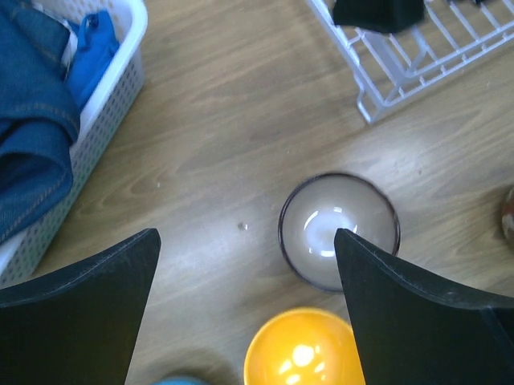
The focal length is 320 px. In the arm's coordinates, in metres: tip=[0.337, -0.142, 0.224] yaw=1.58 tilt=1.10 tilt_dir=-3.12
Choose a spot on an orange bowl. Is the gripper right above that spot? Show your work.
Orange bowl: at (306, 346)
Spot straight below the gripper: (258, 253)
Offset right in the picture ~ 0.049 m
Offset up in the picture ~ -0.093 m
Picture right, in the arm's axes = (cos(yaw), sin(yaw)) = (cos(1.58), sin(1.58)) = (-0.009, 1.000)
Picture up, in the arm's axes = (-sin(yaw), cos(yaw)) = (-1.000, -0.009)
Move = offset right * picture right + offset up * picture up = 0.049 * (-0.009, 1.000) + (-0.093) * (-1.000, -0.009) = (0.093, 0.050) m
Goal = tip + move = (0.337, -0.142) + (0.093, 0.050) = (0.430, -0.092) m
Length of the move = sqrt(0.093**2 + 0.050**2) = 0.106 m
Lined up (within 0.02 m)? 0.106 >= 0.02, so no
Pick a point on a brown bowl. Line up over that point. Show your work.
Brown bowl: at (332, 200)
Spot straight below the gripper: (258, 253)
Offset right in the picture ~ 0.085 m
Offset up in the picture ~ 0.058 m
Picture right, in the arm's axes = (cos(yaw), sin(yaw)) = (cos(1.58), sin(1.58)) = (-0.009, 1.000)
Picture up, in the arm's axes = (-sin(yaw), cos(yaw)) = (-1.000, -0.009)
Move = offset right * picture right + offset up * picture up = 0.085 * (-0.009, 1.000) + 0.058 * (-1.000, -0.009) = (-0.059, 0.084) m
Goal = tip + move = (0.337, -0.142) + (-0.059, 0.084) = (0.278, -0.058) m
Length of the move = sqrt((-0.059)**2 + 0.084**2) = 0.103 m
Lined up before the move (within 0.02 m)? 0.103 >= 0.02, so no
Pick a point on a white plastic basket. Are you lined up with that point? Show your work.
White plastic basket: at (18, 246)
Spot straight below the gripper: (258, 253)
Offset right in the picture ~ -0.194 m
Offset up in the picture ~ 0.001 m
Picture right, in the arm's axes = (cos(yaw), sin(yaw)) = (cos(1.58), sin(1.58)) = (-0.009, 1.000)
Picture up, in the arm's axes = (-sin(yaw), cos(yaw)) = (-1.000, -0.009)
Move = offset right * picture right + offset up * picture up = -0.194 * (-0.009, 1.000) + 0.001 * (-1.000, -0.009) = (0.001, -0.194) m
Goal = tip + move = (0.337, -0.142) + (0.001, -0.194) = (0.338, -0.336) m
Length of the move = sqrt(0.001**2 + (-0.194)**2) = 0.194 m
Lined up (within 0.02 m)? 0.194 >= 0.02, so no
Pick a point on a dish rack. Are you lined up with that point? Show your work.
Dish rack: at (461, 34)
Spot straight below the gripper: (258, 253)
Offset right in the picture ~ 0.252 m
Offset up in the picture ~ 0.268 m
Picture right, in the arm's axes = (cos(yaw), sin(yaw)) = (cos(1.58), sin(1.58)) = (-0.009, 1.000)
Picture up, in the arm's axes = (-sin(yaw), cos(yaw)) = (-1.000, -0.009)
Move = offset right * picture right + offset up * picture up = 0.252 * (-0.009, 1.000) + 0.268 * (-1.000, -0.009) = (-0.270, 0.250) m
Goal = tip + move = (0.337, -0.142) + (-0.270, 0.250) = (0.067, 0.108) m
Length of the move = sqrt((-0.270)**2 + 0.250**2) = 0.368 m
Lined up (within 0.02 m)? 0.368 >= 0.02, so no
